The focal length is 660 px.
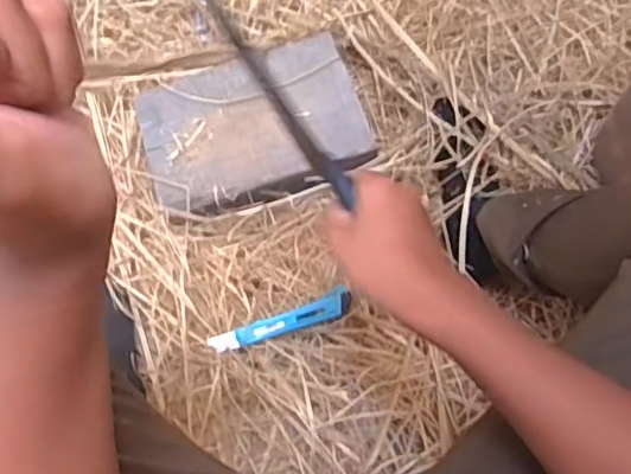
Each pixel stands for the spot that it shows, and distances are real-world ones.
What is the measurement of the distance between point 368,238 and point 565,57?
0.59m

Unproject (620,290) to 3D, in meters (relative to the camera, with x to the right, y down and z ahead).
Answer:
(0.237, 0.042, 0.513)

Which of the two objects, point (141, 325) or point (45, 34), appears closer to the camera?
point (45, 34)

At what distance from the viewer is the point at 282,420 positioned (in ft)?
2.40

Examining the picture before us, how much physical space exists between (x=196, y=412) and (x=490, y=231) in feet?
1.30

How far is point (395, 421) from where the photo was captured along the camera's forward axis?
75.0 cm

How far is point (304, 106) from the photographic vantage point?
83.0 centimetres

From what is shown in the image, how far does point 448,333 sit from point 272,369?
36.1 centimetres

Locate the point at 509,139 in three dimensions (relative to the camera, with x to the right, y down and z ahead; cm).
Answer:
(24.7, -12.5, 84.3)

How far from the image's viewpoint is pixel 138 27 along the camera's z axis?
919 mm

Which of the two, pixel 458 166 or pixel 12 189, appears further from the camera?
pixel 458 166

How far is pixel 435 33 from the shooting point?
935mm

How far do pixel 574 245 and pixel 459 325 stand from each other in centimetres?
23.8

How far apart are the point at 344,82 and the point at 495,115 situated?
20.5 centimetres

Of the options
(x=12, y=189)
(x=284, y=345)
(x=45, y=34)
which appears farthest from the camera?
(x=284, y=345)

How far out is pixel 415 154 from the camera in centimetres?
86.9

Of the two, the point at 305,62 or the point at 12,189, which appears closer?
the point at 12,189

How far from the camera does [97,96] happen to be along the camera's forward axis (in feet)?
3.04

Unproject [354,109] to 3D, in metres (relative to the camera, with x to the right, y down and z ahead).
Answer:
(0.048, -0.158, 0.819)

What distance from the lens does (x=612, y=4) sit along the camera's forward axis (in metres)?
0.94

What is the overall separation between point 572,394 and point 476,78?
0.60 meters

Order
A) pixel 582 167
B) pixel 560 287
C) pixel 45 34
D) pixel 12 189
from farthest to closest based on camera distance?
pixel 582 167
pixel 560 287
pixel 45 34
pixel 12 189

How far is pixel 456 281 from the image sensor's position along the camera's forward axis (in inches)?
17.34
